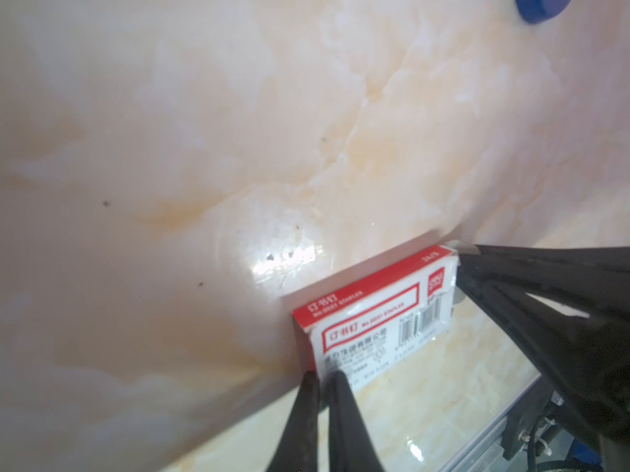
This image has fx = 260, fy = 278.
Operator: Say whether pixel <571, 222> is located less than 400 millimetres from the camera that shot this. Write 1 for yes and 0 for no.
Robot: 1
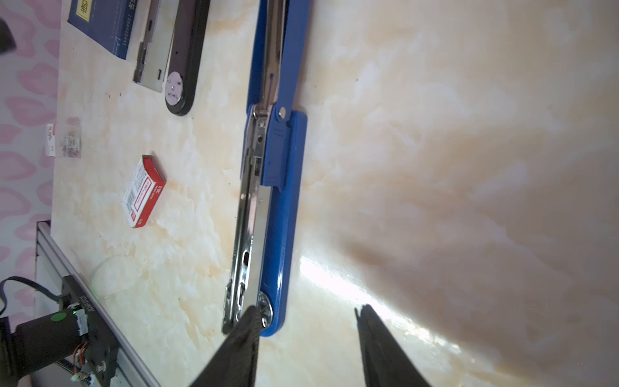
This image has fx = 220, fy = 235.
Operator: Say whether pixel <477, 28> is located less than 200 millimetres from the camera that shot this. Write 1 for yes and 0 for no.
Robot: 1
